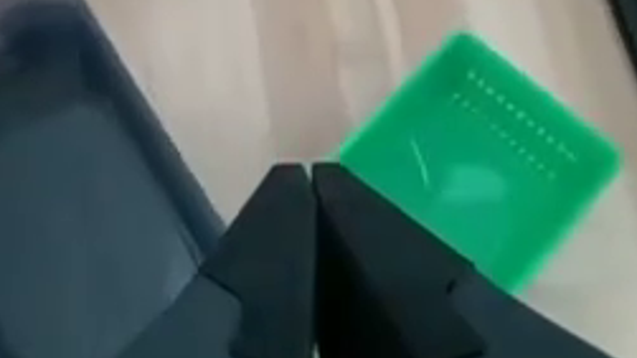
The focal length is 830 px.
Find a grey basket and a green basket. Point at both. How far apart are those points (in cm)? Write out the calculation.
Grey basket: at (24, 189), depth ≈ 48.6 cm
Green basket: at (480, 156), depth ≈ 49.8 cm
Gap across the image ≈ 27.4 cm
Depth gap = 49.8 - 48.6 = 1.2 cm
Straight-line distance = sqrt(gap across the image^2 + depth gap^2) = sqrt(27.4^2 + 1.2^2) = 27.4 cm
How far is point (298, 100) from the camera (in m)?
0.53
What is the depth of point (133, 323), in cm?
45.3
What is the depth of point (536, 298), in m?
0.48
